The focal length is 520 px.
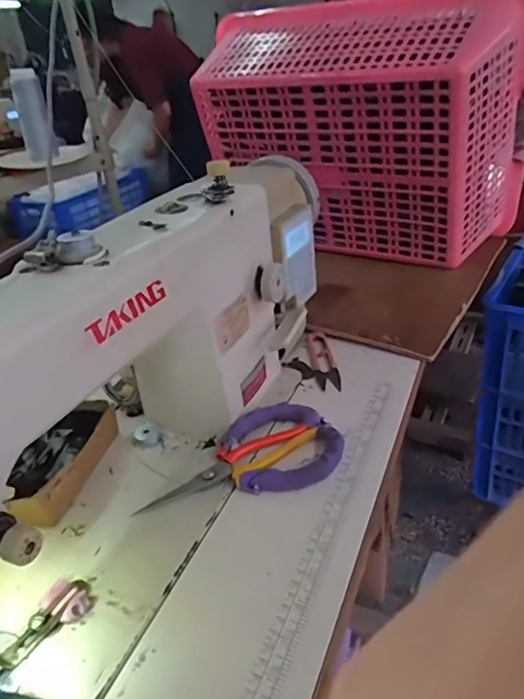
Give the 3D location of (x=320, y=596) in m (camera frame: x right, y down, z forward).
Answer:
(0.042, 0.176, 0.373)

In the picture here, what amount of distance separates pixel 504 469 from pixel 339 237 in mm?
513

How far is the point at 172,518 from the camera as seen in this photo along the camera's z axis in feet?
1.43

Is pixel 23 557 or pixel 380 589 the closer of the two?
pixel 23 557

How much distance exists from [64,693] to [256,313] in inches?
13.84

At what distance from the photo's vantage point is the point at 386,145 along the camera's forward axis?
715 mm

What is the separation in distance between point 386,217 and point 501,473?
514 mm

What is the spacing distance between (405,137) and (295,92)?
0.17 meters

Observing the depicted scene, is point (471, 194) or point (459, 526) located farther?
point (459, 526)

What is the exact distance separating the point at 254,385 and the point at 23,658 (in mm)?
305

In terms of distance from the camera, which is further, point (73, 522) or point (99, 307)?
point (73, 522)

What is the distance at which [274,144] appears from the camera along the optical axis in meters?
0.81

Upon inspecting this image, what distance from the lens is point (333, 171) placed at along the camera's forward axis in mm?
784

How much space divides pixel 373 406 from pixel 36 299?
35.6 centimetres

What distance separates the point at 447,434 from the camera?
151.9cm

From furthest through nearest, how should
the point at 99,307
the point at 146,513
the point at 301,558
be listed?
the point at 146,513, the point at 301,558, the point at 99,307

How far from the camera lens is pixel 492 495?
0.96 m

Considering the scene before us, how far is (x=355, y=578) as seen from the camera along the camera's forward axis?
39.2 cm

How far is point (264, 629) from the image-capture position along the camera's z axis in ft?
1.16

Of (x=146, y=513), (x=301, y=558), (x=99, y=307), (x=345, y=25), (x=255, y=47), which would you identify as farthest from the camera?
(x=255, y=47)

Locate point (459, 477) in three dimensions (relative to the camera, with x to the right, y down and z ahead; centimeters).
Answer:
(54.5, 35.2, 144.0)

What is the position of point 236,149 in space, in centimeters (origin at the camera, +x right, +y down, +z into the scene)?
(-4.3, -33.2, 86.0)

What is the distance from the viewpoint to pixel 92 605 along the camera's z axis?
0.38m
